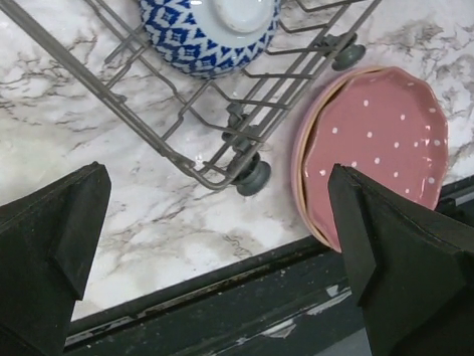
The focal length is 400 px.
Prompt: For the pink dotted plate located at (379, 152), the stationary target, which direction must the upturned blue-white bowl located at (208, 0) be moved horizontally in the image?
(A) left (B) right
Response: (B) right

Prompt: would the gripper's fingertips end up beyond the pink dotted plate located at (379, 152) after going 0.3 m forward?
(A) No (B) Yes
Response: (B) Yes

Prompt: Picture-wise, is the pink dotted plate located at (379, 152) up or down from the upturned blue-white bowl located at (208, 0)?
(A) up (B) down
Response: (B) down

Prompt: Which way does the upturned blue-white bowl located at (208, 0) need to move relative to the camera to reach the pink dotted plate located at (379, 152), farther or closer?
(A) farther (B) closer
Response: (A) farther

